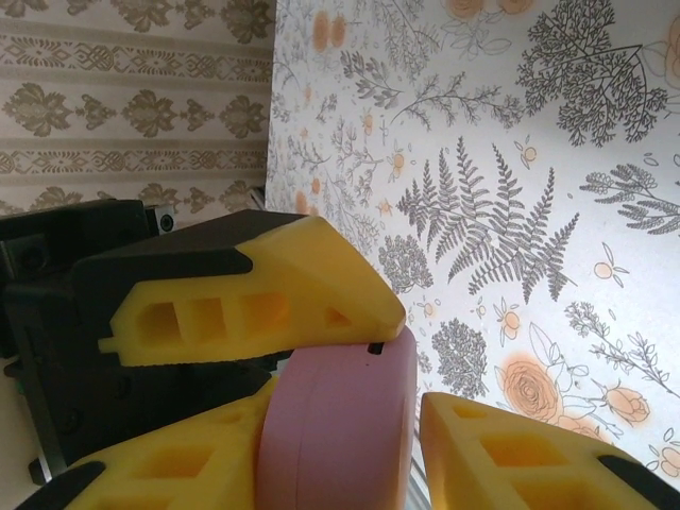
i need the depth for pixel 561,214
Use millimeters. Around 218 mm
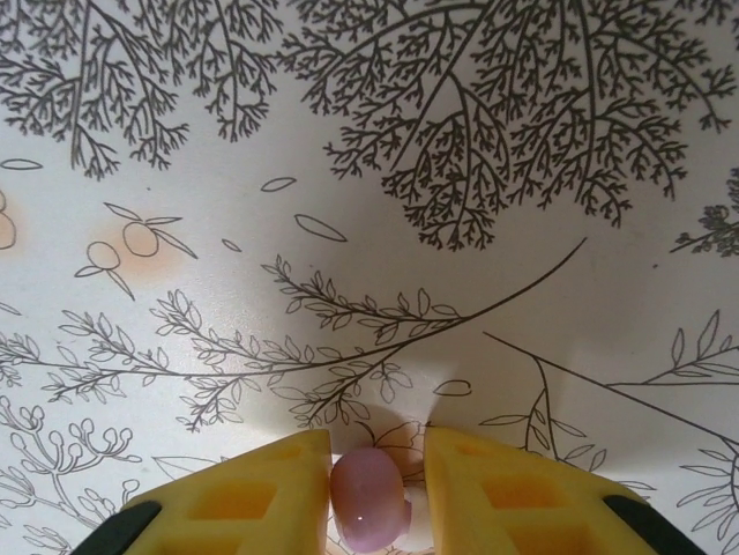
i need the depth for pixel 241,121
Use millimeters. Around 69 mm
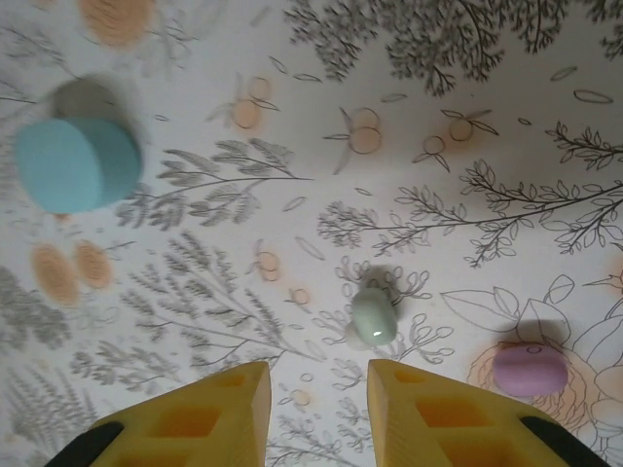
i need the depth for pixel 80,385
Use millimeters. Around 267 mm
